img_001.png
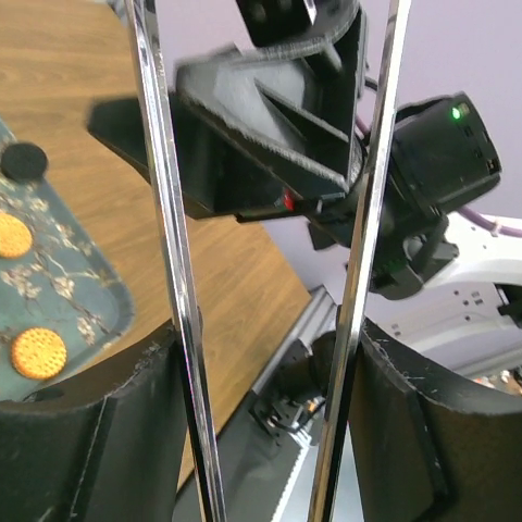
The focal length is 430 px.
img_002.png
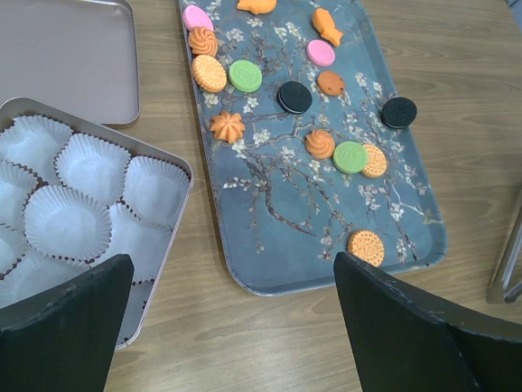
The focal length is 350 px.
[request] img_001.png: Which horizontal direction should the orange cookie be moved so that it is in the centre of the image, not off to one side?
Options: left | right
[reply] right
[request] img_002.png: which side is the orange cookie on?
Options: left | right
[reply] right
